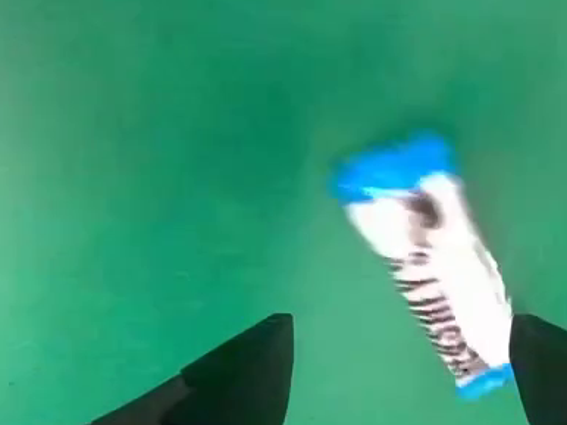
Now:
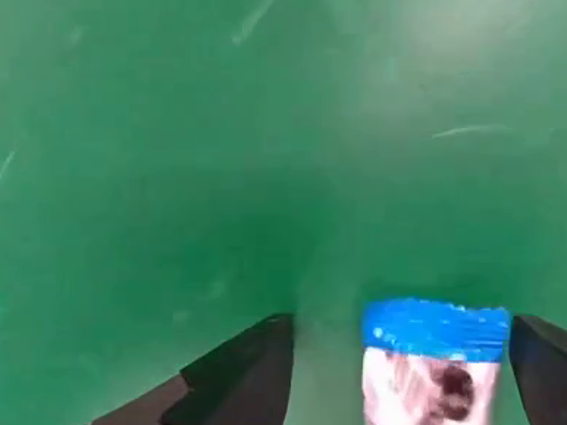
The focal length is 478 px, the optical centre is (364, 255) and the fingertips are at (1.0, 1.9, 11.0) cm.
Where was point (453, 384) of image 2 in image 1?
[423, 206]
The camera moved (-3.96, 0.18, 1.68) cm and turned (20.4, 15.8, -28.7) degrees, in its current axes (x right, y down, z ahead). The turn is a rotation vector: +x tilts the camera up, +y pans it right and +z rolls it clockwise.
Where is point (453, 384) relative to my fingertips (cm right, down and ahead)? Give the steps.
Match in image 1: (423, 206)
Lens distortion: small
Corrected for the turn = (423, 206) rotated by (-20.4, -15.8, 28.7) degrees = (268, 375)
Shift in x = 268 - 453 = -185 px
Pixels from centre = 268 - 364 = -96 px
Depth = (focal length * move right - pixels from centre * move ahead) / shift = (478 * (-3.96) - (-96) * 1.68) / (-185) = (-1892.88 - (-161.28)) / (-185) = -1731.6 / (-185) = 9.4 cm
Right of the camera = (x - centre x) * depth / focal length = (453 - 364) * 9.4 / 478 = 1.8 cm
Down from the camera = (y - centre y) * depth / focal length = (384 - 255) * 9.4 / 478 = 2.5 cm
Offset = (right, down, depth) - fingertips = (1.8, 2.5, 9.4) - (1.0, 1.9, 11.0) = (0.8, 0.6, -1.6) cm
Would the fingertips close on that exact spot? yes
